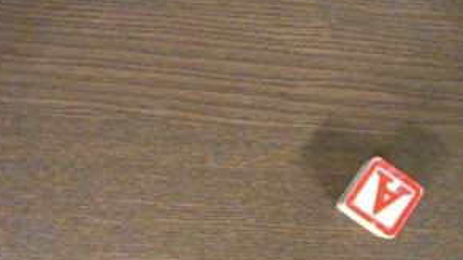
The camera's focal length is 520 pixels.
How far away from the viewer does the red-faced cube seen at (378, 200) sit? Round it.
25cm

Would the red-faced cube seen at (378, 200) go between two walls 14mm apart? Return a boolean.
false

